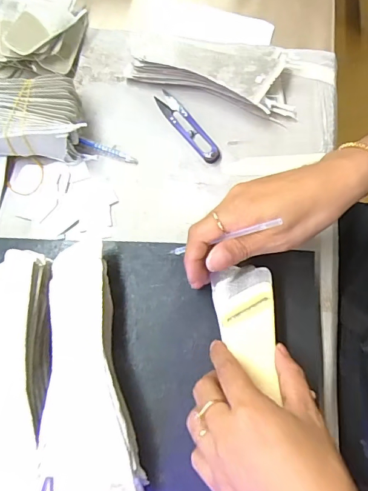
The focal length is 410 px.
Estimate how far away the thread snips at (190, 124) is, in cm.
43.9
